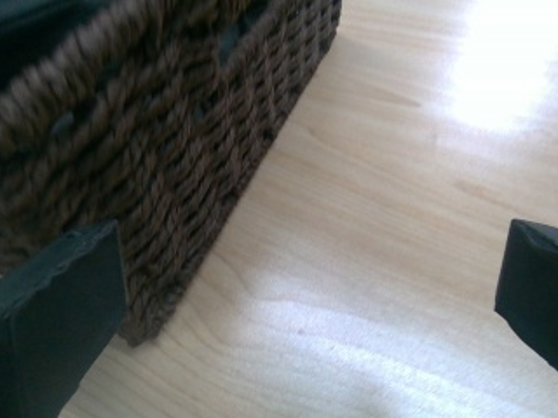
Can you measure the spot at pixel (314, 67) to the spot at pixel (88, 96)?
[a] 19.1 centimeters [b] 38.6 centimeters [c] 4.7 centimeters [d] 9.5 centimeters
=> [a]
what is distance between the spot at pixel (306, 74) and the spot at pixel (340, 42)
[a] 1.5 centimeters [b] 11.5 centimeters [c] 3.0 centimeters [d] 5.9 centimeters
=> [d]
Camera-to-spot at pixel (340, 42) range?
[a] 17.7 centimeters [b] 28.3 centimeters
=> [b]
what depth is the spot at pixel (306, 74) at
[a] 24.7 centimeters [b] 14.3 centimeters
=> [a]
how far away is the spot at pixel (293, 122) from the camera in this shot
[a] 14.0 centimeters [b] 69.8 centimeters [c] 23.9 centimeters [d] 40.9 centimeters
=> [c]
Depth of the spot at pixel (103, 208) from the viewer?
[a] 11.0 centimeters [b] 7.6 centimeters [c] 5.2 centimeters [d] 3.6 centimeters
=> [a]
